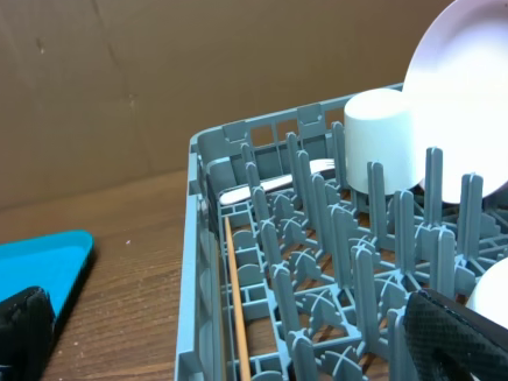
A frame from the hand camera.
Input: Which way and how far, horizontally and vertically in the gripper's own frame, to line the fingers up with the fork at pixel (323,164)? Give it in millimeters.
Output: Right: 119 mm, down: 125 mm
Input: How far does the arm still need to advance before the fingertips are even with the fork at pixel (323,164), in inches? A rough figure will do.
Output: 15 in
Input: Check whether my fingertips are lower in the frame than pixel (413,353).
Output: No
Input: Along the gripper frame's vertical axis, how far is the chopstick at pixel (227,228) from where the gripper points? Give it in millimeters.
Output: Down: 165 mm
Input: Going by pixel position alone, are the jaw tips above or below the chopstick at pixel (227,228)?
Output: Below
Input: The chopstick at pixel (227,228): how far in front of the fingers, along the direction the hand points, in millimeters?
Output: 285 mm
